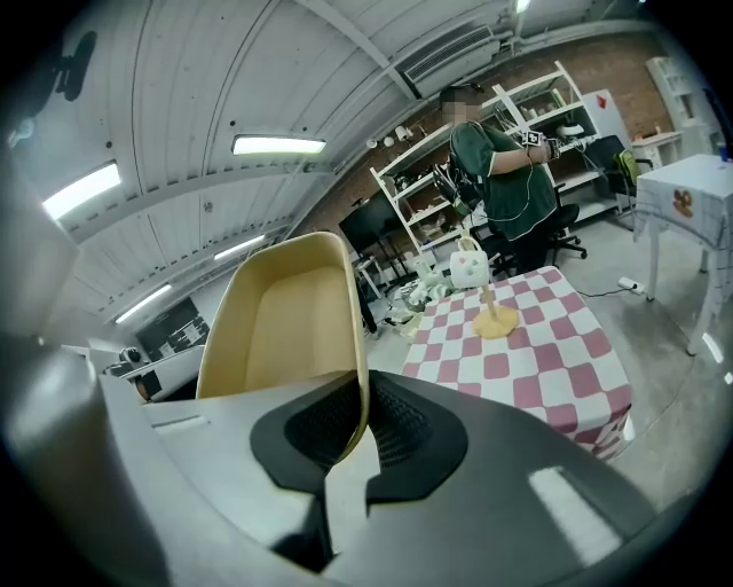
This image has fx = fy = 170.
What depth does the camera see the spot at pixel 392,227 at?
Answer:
2.81 m.
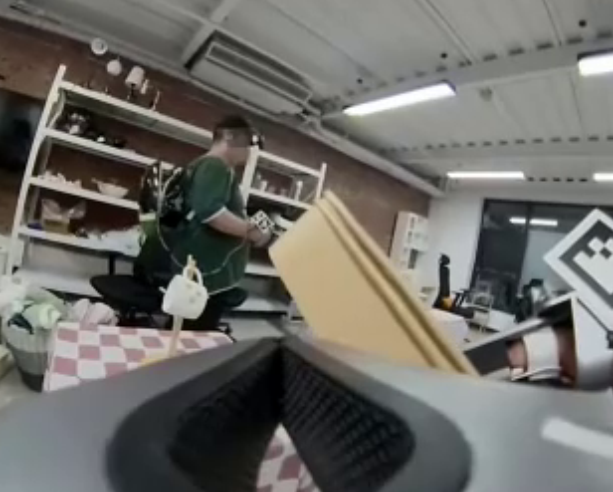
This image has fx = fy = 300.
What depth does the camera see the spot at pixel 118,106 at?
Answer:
2.06 m.
